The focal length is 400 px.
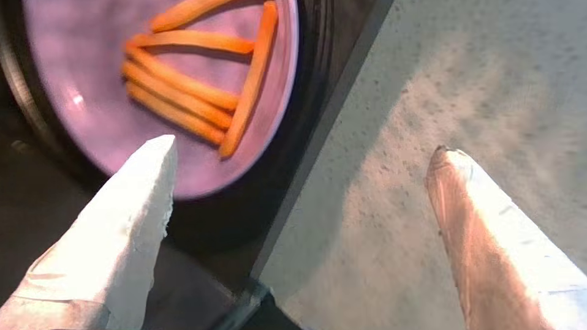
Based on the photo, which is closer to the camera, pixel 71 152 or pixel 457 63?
pixel 457 63

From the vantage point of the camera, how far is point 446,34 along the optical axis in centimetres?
24.4

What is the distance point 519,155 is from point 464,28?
0.082 metres

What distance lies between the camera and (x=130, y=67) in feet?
0.840

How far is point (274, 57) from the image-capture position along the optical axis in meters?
0.217

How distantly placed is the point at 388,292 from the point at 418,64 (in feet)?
0.554

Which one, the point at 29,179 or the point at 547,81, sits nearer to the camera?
the point at 547,81

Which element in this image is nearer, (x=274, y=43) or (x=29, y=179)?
(x=274, y=43)

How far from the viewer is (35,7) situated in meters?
0.257

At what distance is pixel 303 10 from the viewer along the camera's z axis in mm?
210

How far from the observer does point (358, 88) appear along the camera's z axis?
10.79 inches

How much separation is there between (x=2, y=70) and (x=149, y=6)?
192mm

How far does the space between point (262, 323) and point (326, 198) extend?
0.112 metres

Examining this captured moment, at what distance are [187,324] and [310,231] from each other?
4.63 inches

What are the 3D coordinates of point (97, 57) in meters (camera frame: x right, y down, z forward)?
(-0.138, -0.076, 0.270)

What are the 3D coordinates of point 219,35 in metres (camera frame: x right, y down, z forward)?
(-0.043, -0.074, 0.227)

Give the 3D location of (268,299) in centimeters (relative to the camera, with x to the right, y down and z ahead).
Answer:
(-2.1, 11.1, 32.2)

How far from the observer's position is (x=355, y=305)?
321 mm

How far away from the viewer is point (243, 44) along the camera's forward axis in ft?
0.725

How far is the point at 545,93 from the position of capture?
0.756 ft

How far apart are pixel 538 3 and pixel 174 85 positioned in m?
0.209
